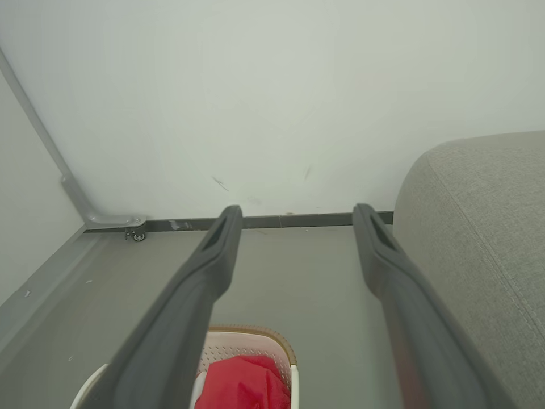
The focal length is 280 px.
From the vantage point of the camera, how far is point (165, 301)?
0.072 m

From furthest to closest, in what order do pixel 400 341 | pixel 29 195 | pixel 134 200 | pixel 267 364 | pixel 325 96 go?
pixel 134 200 > pixel 29 195 > pixel 325 96 > pixel 267 364 > pixel 400 341

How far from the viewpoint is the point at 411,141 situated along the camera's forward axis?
70.4cm

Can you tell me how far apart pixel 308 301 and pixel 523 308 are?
0.494 metres

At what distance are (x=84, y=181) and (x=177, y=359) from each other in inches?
43.15

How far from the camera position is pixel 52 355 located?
2.166 feet

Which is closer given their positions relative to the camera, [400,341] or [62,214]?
[400,341]

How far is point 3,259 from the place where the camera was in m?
0.724

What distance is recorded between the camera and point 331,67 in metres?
0.646

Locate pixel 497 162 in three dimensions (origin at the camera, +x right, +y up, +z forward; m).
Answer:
(0.307, 0.059, 0.374)

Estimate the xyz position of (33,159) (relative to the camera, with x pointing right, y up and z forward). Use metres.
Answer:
(-0.703, 0.131, 0.845)

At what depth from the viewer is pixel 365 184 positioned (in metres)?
0.795

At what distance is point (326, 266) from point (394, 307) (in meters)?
0.721

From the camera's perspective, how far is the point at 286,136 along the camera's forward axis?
75.6cm

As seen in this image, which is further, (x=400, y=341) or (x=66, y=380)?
(x=66, y=380)

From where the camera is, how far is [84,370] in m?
0.613

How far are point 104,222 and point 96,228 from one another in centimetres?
3.8
